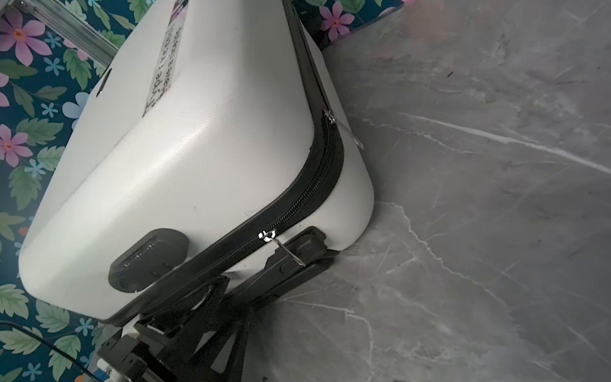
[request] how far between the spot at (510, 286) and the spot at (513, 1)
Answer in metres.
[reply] 0.275m
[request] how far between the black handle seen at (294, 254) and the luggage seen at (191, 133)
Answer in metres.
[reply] 0.131m
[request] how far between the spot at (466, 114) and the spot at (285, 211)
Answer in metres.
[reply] 0.205m
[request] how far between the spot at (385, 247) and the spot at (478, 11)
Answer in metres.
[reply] 0.263m
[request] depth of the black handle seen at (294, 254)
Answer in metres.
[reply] 0.270m
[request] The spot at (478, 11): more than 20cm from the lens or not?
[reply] yes
